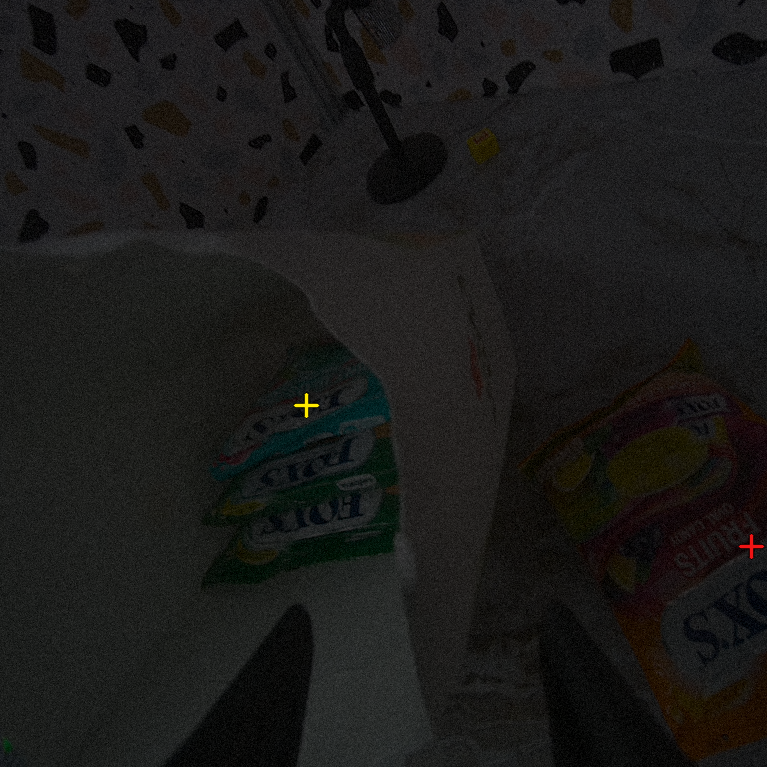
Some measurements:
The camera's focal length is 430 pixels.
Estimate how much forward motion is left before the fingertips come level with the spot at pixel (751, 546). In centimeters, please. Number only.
9.1
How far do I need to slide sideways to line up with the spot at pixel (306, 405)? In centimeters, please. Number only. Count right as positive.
-6.8
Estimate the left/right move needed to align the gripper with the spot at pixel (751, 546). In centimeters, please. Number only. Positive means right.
16.3
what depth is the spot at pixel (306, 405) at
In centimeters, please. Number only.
25.5
